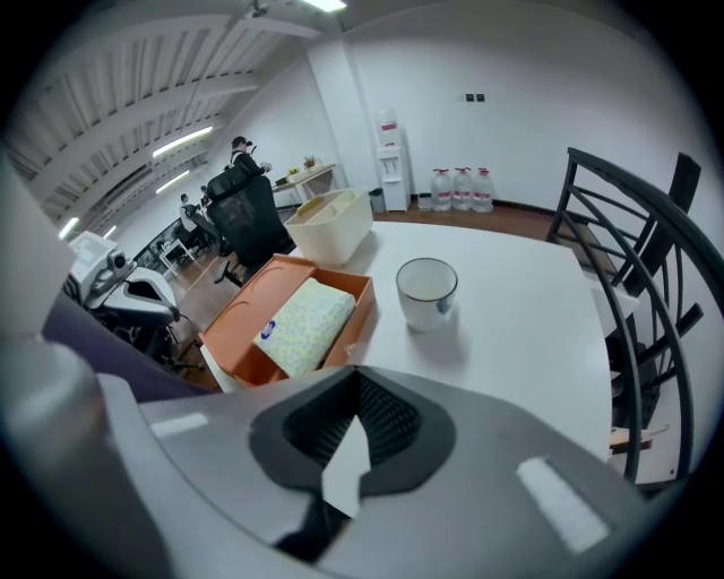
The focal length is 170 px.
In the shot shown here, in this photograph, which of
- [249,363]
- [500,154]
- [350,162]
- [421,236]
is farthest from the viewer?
[350,162]

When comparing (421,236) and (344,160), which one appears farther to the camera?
(344,160)

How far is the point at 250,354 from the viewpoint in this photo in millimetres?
224

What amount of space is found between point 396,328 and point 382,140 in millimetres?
2160

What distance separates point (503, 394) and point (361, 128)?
261.6cm

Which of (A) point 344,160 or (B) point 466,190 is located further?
(A) point 344,160

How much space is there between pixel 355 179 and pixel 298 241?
2375mm

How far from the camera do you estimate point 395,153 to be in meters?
1.581

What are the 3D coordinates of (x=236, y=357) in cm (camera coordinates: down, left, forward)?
(10.8, 19.3, 21.7)

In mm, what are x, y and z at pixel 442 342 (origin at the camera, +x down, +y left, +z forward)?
(83, -121, 239)

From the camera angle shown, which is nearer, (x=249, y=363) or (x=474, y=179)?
(x=249, y=363)

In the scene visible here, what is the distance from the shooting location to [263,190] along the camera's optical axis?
3.360 ft

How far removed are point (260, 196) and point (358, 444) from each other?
4.653 feet

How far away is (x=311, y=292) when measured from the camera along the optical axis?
25.2 centimetres

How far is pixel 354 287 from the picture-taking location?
1.030ft

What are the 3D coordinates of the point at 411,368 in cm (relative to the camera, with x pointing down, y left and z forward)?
(11.6, -6.9, 22.7)

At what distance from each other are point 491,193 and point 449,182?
1.705 feet

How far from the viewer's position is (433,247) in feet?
1.275

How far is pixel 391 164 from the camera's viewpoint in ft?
5.535

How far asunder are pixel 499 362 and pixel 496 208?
2378 mm

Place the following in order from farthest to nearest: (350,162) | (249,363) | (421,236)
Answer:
1. (350,162)
2. (421,236)
3. (249,363)

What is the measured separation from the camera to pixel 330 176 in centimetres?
237.9

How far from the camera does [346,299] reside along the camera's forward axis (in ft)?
0.784
